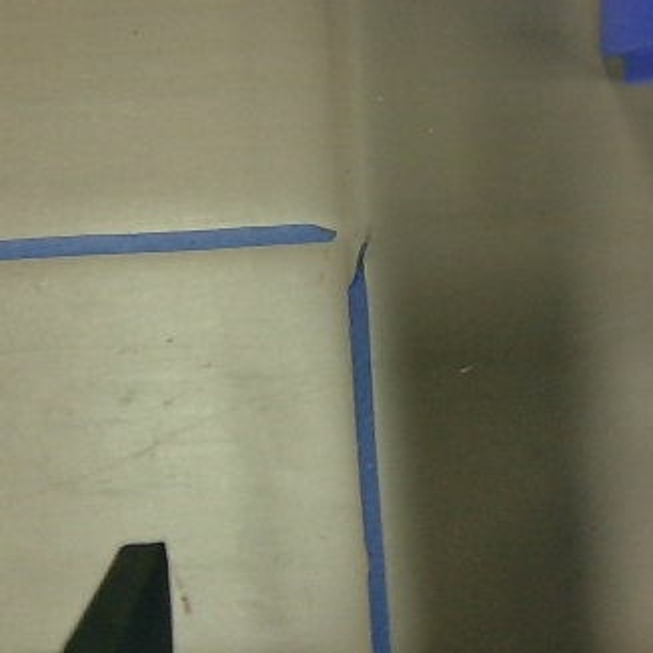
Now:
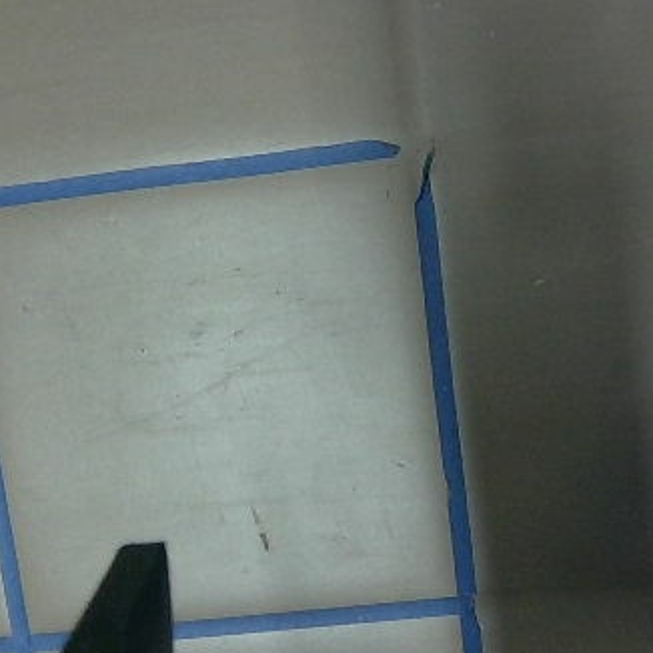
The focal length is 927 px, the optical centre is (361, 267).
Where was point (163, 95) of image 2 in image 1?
[104, 165]
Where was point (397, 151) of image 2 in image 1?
[333, 236]
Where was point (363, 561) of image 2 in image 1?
[280, 627]
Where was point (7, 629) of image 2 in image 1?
out of view
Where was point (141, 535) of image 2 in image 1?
[61, 592]
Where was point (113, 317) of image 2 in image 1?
[43, 380]
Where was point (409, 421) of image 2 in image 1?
[332, 496]
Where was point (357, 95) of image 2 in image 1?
[298, 179]
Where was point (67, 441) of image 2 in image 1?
out of view
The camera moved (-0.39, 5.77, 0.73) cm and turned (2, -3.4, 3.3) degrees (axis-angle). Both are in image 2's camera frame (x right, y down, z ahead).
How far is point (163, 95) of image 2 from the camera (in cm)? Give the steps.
Same point in image 1: (104, 165)
Lens distortion: small
Corrected for the turn = (104, 165) rotated by (-2, 3.4, -3.3) degrees = (159, 212)
Parallax in y = 212 - 95 = 117 px
Pixels from centre = 212 - 267 = -55 px
Depth = (focal length * move down - pixels from centre * move ahead) / parallax = (927 * 5.77 - (-55) * 0.73) / 117 = (5348.79 - (-40.15)) / 117 = 5388.94 / 117 = 46.1 cm
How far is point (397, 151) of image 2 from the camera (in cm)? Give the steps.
Same point in image 1: (333, 236)
Lens distortion: small
Corrected for the turn = (333, 236) rotated by (-2, 3.4, -3.3) degrees = (387, 268)
Parallax in y = 268 - 151 = 117 px
Pixels from centre = 268 - 267 = 1 px
Depth = (focal length * move down - pixels from centre * move ahead) / parallax = (927 * 5.77 - 1 * 0.73) / 117 = (5348.79 - 0.73) / 117 = 5348.06 / 117 = 45.7 cm
